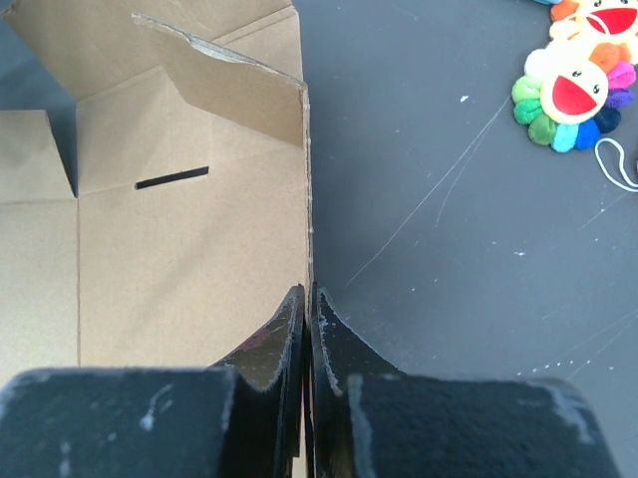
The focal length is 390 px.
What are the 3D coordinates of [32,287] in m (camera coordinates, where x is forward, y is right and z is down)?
(0.252, -0.187, 0.029)

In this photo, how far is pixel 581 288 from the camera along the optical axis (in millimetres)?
263

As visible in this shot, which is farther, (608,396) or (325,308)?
(608,396)

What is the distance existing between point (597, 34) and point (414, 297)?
0.209m

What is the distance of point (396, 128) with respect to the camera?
0.871ft

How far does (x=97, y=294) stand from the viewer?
249mm

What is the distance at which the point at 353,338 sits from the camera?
95mm

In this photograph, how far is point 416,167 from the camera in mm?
264

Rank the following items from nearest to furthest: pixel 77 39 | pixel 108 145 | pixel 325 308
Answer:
pixel 325 308, pixel 77 39, pixel 108 145

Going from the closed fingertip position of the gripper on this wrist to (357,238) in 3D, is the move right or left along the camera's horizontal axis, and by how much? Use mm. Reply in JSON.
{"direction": "right", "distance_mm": 29}

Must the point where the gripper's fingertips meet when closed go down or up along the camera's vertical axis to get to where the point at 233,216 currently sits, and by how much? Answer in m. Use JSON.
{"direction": "up", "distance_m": 0.034}

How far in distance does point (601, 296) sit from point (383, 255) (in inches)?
5.99

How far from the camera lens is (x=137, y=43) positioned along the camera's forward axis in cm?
21.3

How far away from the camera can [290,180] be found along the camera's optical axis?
0.190m

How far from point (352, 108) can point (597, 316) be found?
219 millimetres

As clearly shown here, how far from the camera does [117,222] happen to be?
0.806ft

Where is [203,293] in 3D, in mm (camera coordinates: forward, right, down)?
(216, -64, 28)

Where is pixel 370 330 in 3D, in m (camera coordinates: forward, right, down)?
(0.258, 0.034, 0.058)

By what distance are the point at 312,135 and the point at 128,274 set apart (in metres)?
0.148

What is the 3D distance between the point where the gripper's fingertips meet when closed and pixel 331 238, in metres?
0.115

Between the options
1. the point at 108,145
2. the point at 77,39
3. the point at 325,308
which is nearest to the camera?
the point at 325,308

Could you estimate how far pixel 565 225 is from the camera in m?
0.265

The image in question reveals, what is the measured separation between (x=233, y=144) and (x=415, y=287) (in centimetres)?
14.6

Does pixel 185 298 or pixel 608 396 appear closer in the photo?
pixel 185 298

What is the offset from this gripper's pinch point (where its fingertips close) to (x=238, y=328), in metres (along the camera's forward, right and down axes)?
(0.055, -0.038, 0.025)

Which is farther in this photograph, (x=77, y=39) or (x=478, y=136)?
(x=478, y=136)

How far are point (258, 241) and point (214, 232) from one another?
1.23 inches
